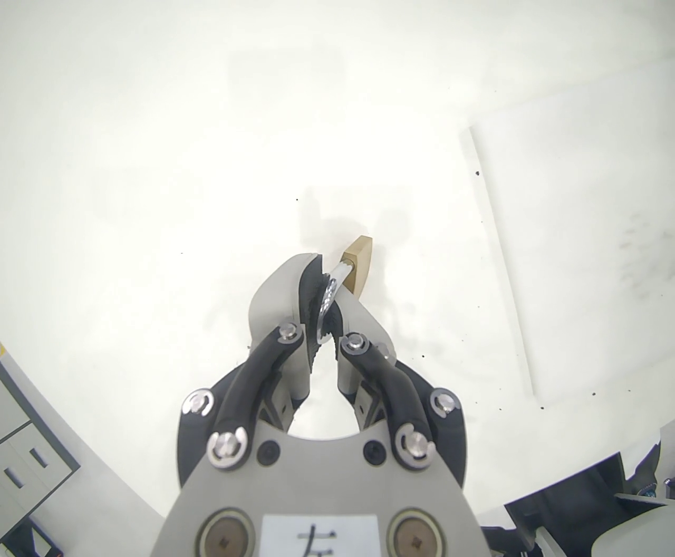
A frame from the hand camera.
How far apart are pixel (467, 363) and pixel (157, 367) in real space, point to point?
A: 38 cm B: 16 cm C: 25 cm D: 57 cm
C: 25 cm
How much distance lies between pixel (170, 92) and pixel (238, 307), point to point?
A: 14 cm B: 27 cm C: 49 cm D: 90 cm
A: 14 cm
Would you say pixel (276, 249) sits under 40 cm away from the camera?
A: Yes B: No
A: Yes
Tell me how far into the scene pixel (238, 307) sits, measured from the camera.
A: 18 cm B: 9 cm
A: 18 cm
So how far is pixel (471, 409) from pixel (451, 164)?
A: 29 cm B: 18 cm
B: 18 cm
